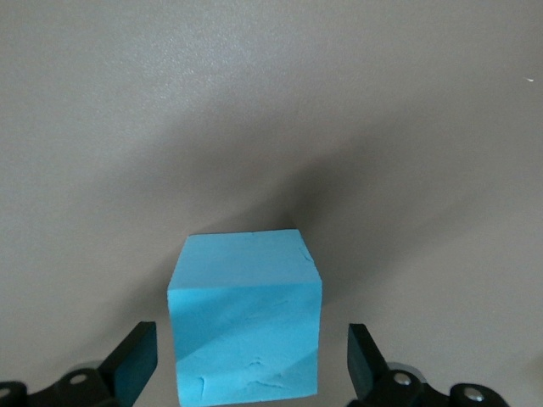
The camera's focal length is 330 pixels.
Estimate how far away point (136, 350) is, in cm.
12.9
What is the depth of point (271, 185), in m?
0.178
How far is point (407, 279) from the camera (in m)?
0.205
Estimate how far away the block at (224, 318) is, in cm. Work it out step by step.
True span ≈ 5.9 cm
Edges: (172, 322), (320, 312)
Span in the image = √((320 - 172)² + (322 - 312)²) = 148 px
Distance = focal length · true span / span in the image = 330 · 5.9 / 148 = 13.2 cm
